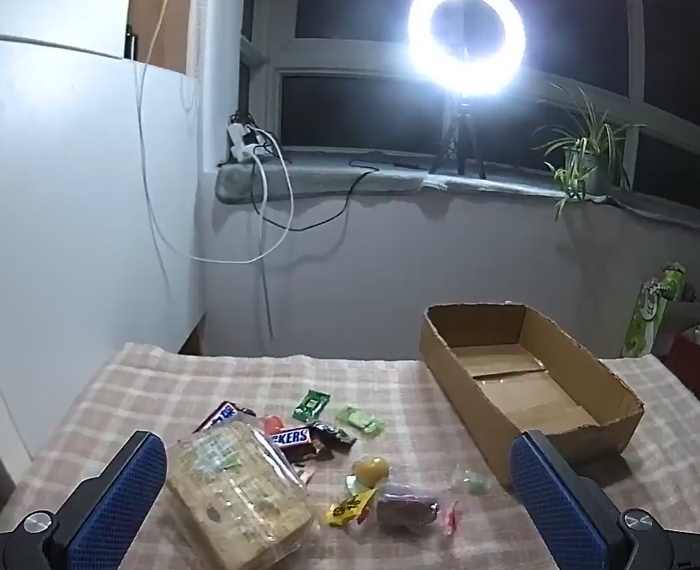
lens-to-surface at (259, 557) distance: 21.1 cm.
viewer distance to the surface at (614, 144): 75.7 cm.
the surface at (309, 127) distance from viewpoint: 150.1 cm.
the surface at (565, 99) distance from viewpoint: 142.2 cm.
